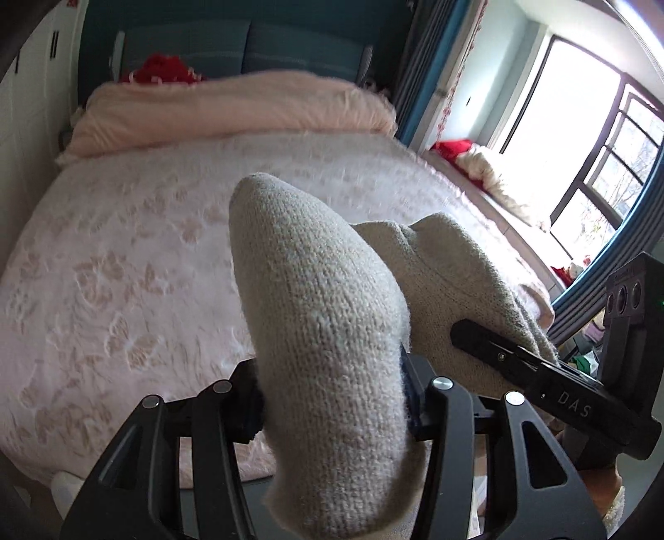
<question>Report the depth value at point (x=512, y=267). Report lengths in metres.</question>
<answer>0.779 meters</answer>
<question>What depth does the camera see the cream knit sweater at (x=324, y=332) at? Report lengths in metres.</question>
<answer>0.079 meters</answer>
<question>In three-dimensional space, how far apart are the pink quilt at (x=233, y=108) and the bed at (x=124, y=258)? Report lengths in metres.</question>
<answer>0.790 meters</answer>
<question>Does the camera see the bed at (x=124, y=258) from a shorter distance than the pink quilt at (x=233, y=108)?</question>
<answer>yes</answer>
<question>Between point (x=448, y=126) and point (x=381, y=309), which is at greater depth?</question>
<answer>point (x=448, y=126)</answer>
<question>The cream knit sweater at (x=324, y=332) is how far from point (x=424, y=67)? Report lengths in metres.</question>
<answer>2.188 meters</answer>
